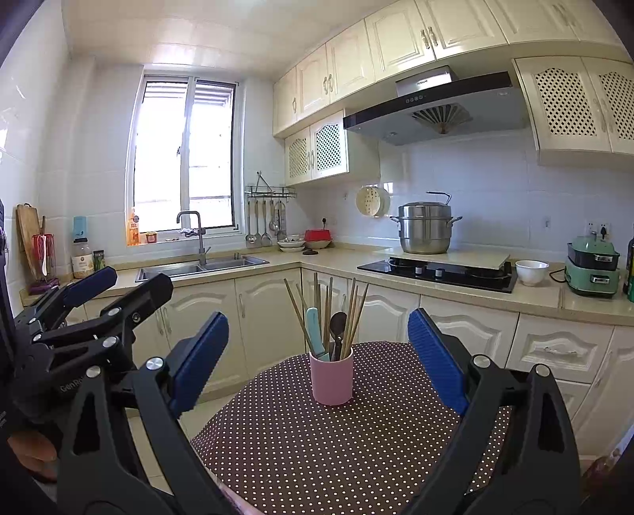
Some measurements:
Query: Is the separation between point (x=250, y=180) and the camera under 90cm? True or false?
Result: false
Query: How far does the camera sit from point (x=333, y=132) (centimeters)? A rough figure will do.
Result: 135cm from the camera.
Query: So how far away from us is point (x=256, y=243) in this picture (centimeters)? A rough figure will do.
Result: 173cm.
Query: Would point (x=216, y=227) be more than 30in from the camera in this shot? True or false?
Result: true
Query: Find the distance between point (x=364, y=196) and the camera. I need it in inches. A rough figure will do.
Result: Looks like 60in.
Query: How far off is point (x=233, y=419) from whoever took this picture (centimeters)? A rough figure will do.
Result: I'd say 32cm.
